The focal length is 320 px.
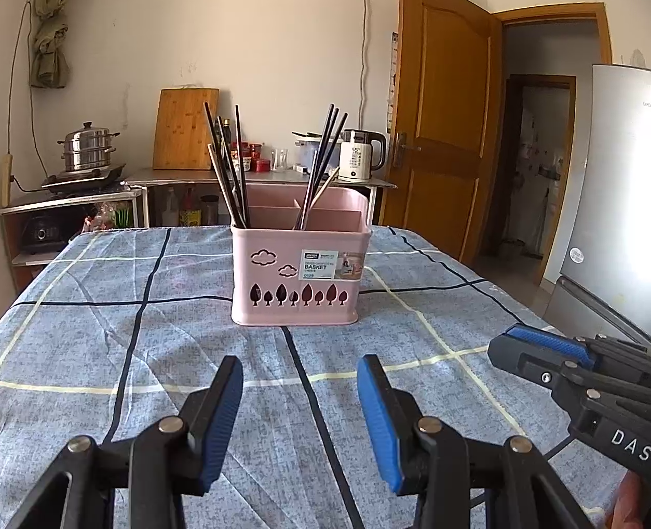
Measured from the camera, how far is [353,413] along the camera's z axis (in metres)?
0.236

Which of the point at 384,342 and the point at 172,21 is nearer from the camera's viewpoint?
the point at 384,342

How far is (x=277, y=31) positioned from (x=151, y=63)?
68.8cm

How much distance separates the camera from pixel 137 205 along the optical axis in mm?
1086

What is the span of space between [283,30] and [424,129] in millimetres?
926

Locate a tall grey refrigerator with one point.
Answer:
(640,194)

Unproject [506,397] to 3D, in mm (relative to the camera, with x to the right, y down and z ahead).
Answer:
(182, 126, 259)

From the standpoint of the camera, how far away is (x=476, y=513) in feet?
0.481

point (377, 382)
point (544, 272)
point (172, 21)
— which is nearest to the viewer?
point (377, 382)

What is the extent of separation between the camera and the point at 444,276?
52.1 centimetres

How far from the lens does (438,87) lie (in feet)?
4.665

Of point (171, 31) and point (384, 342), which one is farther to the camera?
point (171, 31)

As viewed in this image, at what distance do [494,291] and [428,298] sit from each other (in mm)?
139

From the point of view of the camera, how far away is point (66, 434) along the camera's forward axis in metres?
0.154

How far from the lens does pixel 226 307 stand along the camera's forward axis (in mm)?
359

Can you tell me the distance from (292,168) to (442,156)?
32.46 inches

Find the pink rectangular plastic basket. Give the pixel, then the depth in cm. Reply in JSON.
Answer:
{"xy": [298, 272], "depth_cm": 33.0}

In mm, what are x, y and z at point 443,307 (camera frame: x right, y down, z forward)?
(164, 58, 419)

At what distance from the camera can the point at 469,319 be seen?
38.4 centimetres
